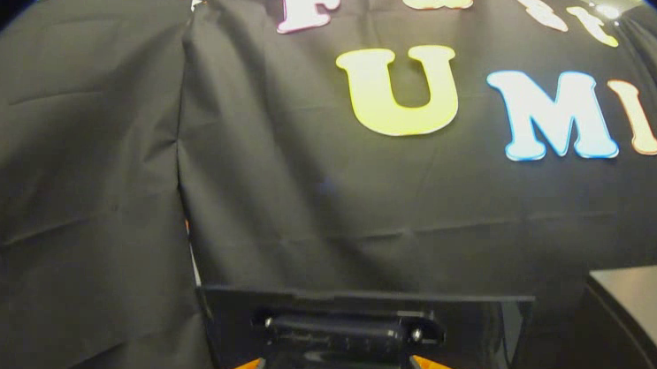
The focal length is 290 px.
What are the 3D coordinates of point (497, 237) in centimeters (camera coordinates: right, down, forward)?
(43.1, 13.7, 64.0)

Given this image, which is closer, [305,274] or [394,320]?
[394,320]

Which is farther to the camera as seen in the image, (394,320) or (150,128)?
(150,128)

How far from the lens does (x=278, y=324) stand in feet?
0.902

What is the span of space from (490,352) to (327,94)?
75.4cm

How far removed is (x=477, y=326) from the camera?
0.209 m

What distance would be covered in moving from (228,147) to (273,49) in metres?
0.373

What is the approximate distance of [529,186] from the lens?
24.76 inches

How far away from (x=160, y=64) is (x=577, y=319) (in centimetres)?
154.6

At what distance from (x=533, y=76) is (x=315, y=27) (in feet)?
2.167

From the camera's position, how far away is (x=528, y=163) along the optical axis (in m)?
0.634

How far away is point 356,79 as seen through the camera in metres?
0.767

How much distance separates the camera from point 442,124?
27.98 inches

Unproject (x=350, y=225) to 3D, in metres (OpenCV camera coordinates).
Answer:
(0.055, 0.117, 0.716)

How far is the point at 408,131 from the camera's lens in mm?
728

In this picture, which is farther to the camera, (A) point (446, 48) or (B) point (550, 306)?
(A) point (446, 48)

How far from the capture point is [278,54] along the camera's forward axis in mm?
781

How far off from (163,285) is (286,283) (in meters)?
0.328

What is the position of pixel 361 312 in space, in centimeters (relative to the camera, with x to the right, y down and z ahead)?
(3.1, 13.8, 24.8)

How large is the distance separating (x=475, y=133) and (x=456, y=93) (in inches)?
5.59

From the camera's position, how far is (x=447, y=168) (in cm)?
69.4
